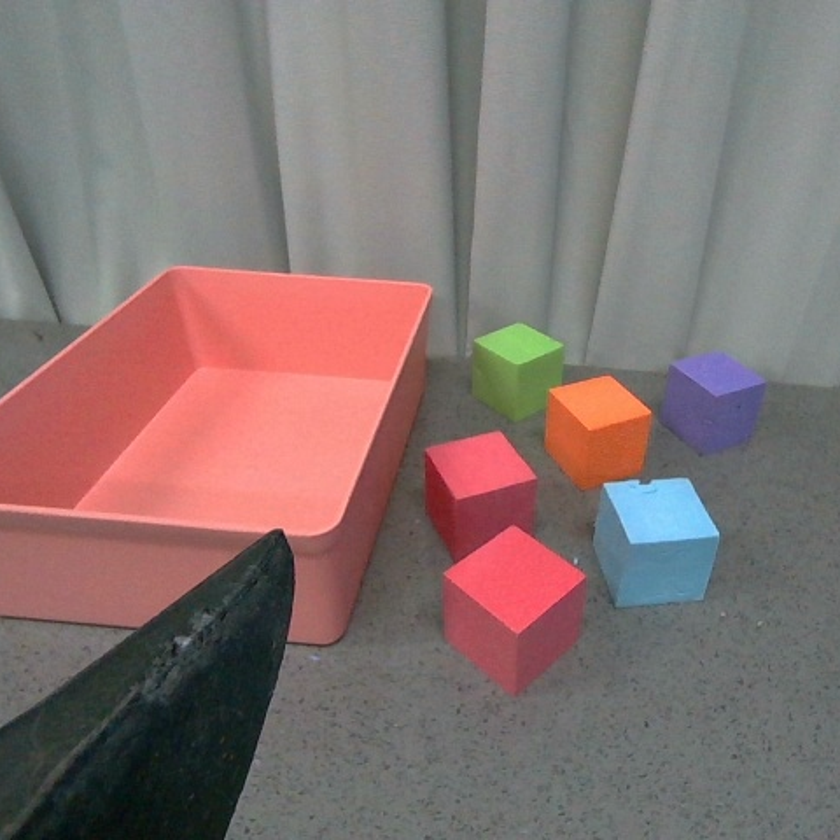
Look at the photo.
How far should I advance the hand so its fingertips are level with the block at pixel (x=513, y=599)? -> 20.9 cm
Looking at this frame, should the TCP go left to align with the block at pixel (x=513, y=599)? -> Yes
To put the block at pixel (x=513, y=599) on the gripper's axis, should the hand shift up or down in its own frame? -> Down
